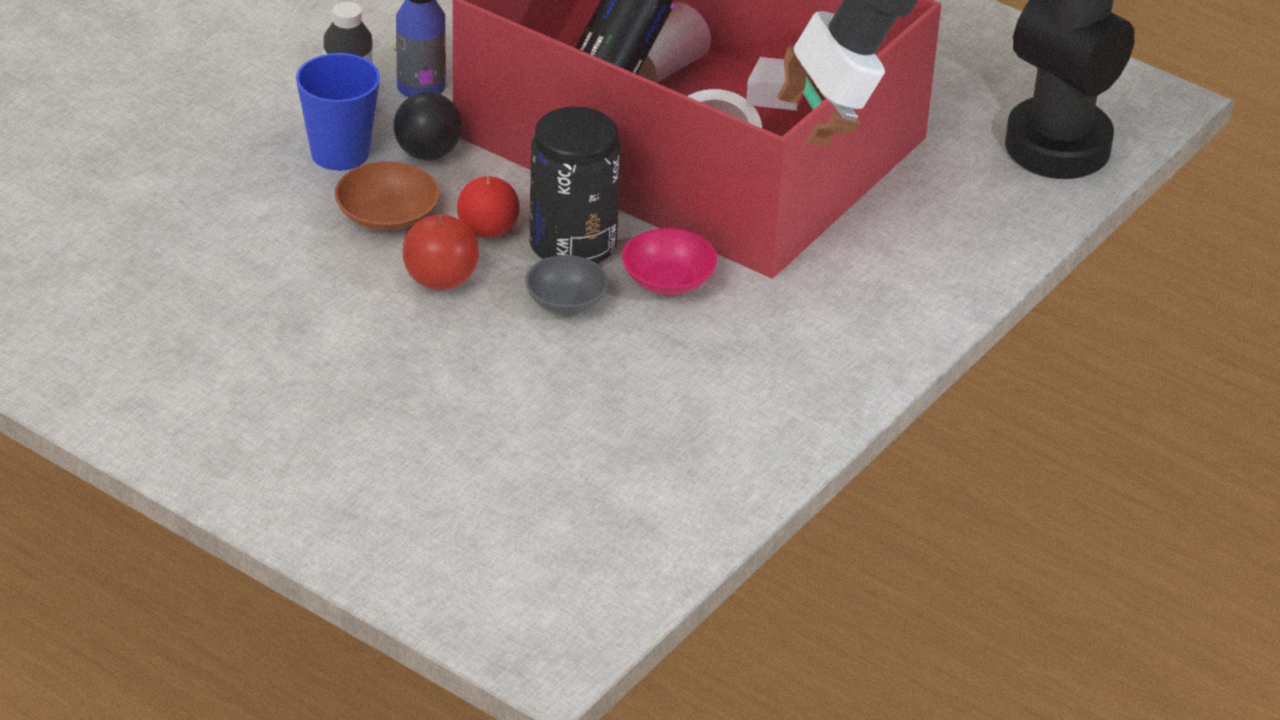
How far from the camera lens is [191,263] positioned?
3220mm

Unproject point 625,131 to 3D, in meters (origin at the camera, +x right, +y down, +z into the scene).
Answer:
(-0.015, -0.229, 3.247)

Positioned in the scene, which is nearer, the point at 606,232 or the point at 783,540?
the point at 783,540

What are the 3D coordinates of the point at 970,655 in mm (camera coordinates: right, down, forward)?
(413, 370, 4056)

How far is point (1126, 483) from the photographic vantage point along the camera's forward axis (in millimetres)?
4313

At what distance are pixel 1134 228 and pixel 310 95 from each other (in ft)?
5.92

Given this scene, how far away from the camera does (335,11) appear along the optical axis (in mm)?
3369

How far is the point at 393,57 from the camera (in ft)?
11.50

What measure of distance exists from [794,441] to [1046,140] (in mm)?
524

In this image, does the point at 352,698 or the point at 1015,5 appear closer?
the point at 352,698

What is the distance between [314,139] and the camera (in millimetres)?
3326

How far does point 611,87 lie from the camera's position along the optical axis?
3.23 metres

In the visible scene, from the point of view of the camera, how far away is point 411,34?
11.141ft

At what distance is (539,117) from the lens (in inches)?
130.29

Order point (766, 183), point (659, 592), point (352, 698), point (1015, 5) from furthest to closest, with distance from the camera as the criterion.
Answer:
point (1015, 5) > point (352, 698) > point (766, 183) > point (659, 592)

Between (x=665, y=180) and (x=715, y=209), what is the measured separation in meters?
0.06

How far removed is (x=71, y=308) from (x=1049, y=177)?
101.5cm

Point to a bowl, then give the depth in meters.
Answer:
(386, 195), 3.310 meters
